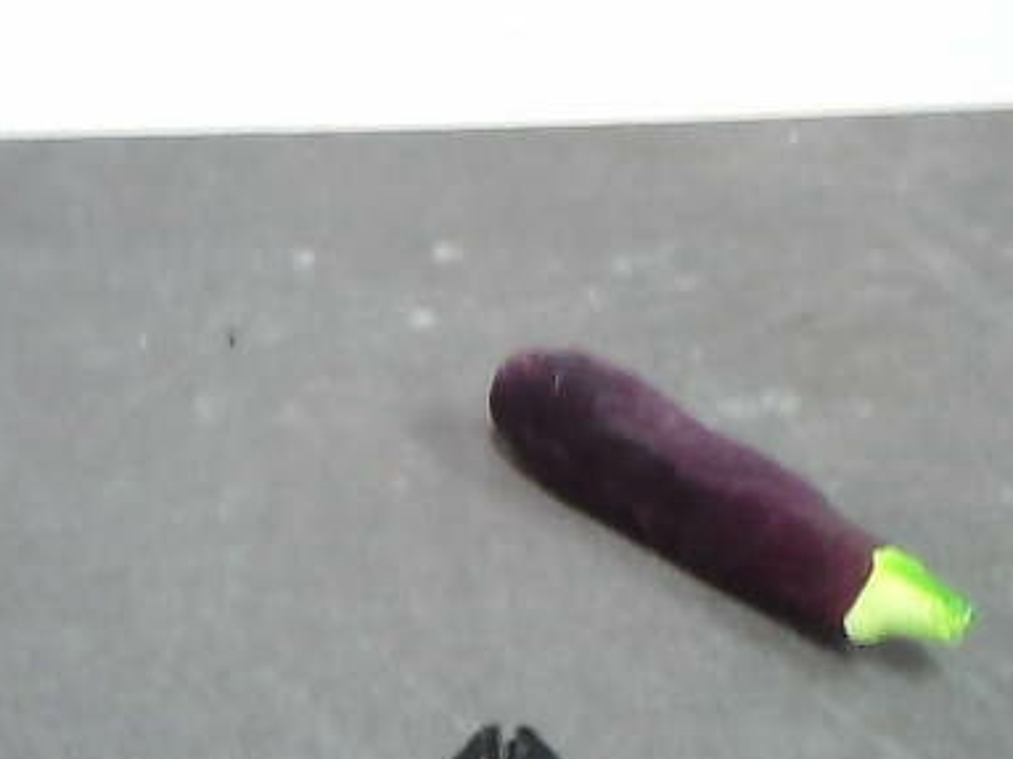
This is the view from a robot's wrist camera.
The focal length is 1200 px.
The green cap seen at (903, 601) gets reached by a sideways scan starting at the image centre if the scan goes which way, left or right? Right.
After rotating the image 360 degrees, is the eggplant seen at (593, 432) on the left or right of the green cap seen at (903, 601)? Left.
